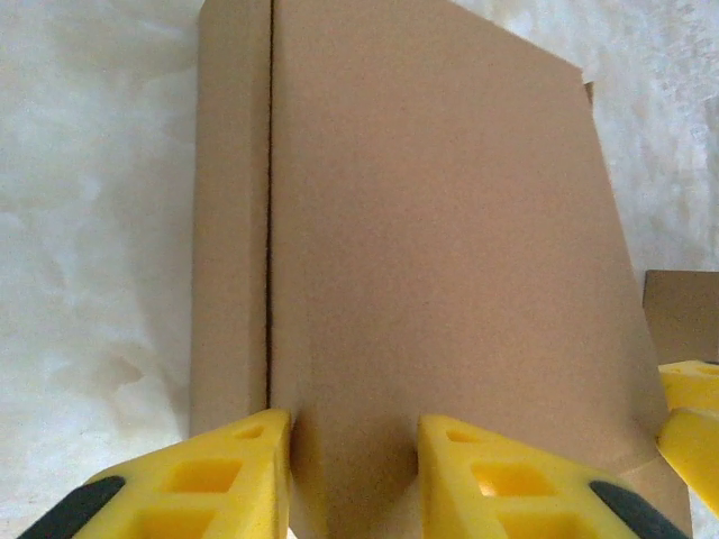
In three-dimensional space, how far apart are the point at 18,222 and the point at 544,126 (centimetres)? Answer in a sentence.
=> A string stretched from the point at 18,222 to the point at 544,126 would measure 16.9 cm.
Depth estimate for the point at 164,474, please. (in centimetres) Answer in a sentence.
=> The point at 164,474 lies at roughly 6.6 cm from the camera.
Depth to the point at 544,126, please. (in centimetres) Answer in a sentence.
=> The point at 544,126 sits 15.7 cm from the camera.
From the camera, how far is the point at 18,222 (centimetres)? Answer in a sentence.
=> The point at 18,222 is at a depth of 12.0 cm.
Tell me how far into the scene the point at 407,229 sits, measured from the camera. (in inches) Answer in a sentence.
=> The point at 407,229 lies at roughly 4.3 in from the camera.
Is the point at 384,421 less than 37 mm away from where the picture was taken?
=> No.
